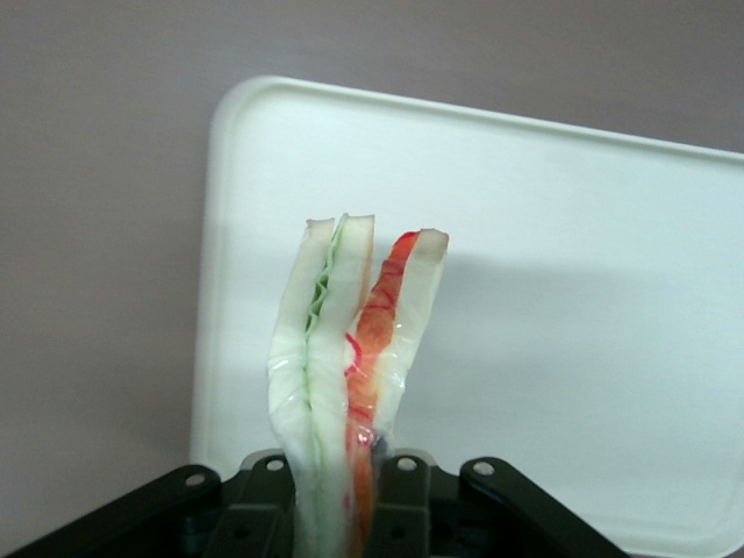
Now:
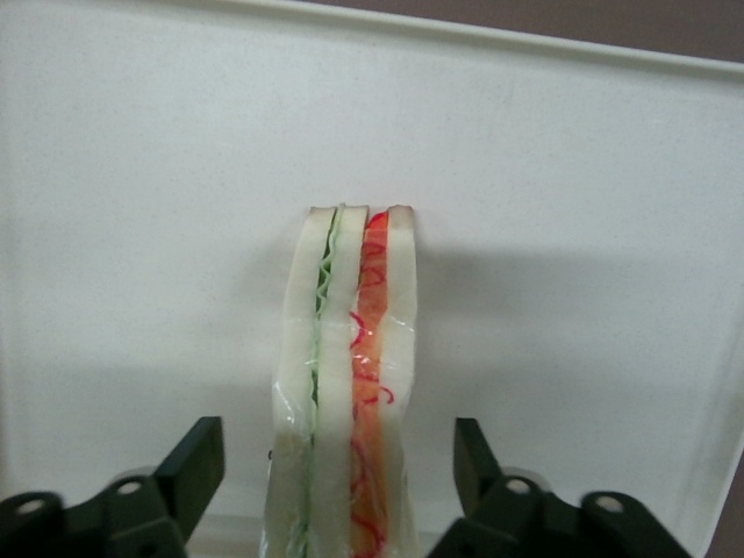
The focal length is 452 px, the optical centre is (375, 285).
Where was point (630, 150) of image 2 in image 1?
[710, 218]
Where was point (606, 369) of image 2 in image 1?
[680, 382]
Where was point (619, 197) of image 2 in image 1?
[699, 252]
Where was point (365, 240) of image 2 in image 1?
moved
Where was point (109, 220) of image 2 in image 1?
hidden
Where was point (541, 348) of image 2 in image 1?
[630, 364]
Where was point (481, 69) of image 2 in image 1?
[604, 157]
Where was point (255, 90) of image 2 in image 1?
[436, 165]
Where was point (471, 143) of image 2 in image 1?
[591, 210]
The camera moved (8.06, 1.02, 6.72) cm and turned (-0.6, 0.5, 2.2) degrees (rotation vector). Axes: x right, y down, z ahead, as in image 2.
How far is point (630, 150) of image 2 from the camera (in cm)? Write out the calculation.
In image 1: (710, 218)
Lens distortion: small
Without the rotation = (710, 218) rotated by (0.6, -0.5, -2.2) degrees = (702, 201)
Parallax in x = 702 - 630 = 72 px
Pixels from centre = 702 - 375 = 327 px
Depth = (focal length · move right - pixels from centre · move ahead) / parallax = (452 · 8.06 - 327 · 6.72) / 72 = (3643.12 - 2197.44) / 72 = 1445.68 / 72 = 20.1 cm
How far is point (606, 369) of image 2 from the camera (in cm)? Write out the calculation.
In image 1: (680, 382)
Lens distortion: small
Without the rotation = (680, 382) rotated by (0.6, -0.5, -2.2) degrees = (677, 365)
Parallax in x = 677 - 606 = 71 px
Pixels from centre = 677 - 375 = 302 px
Depth = (focal length · move right - pixels from centre · move ahead) / parallax = (452 · 8.06 - 302 · 6.72) / 71 = (3643.12 - 2029.44) / 71 = 1613.68 / 71 = 22.7 cm
